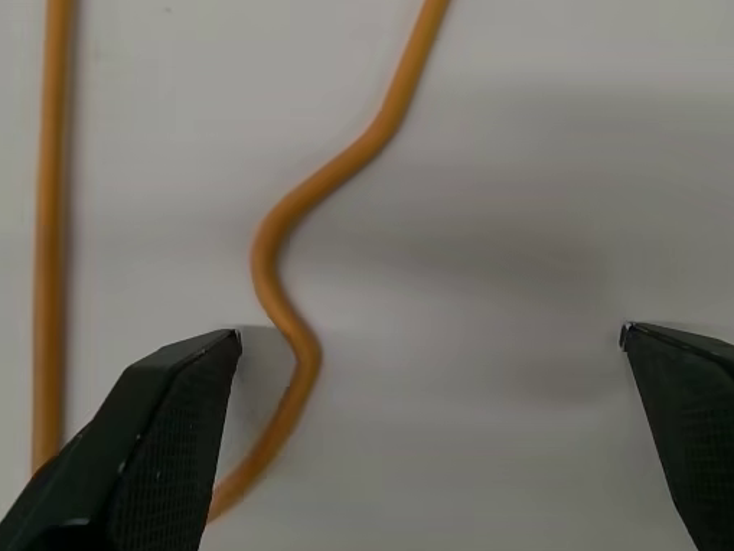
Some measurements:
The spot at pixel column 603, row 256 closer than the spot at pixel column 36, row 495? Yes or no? no
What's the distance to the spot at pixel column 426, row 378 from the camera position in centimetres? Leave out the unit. 10.2
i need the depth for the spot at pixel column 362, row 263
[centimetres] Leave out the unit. 10.2
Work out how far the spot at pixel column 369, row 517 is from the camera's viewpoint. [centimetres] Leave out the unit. 10.1
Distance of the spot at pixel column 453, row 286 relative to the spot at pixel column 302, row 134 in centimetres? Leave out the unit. 3.8
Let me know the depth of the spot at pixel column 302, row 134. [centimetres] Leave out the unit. 10.3
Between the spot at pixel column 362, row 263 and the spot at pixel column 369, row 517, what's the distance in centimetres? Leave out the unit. 4.5
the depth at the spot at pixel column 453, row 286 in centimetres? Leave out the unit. 10.2
